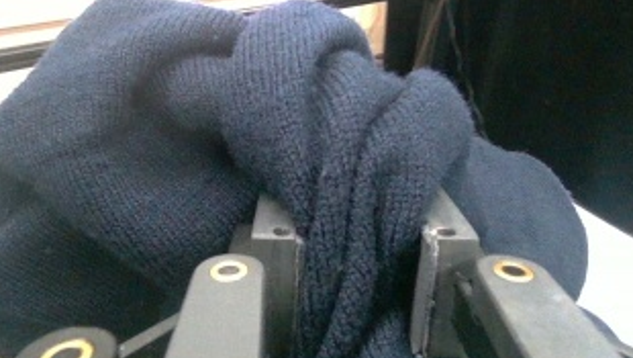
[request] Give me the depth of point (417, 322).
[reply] roughly 8.7 cm
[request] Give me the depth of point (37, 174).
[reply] roughly 9.2 cm
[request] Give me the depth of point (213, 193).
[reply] roughly 10.3 cm
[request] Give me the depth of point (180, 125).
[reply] roughly 10.6 cm
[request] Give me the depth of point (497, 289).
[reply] roughly 7.1 cm
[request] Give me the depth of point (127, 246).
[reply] roughly 9.2 cm
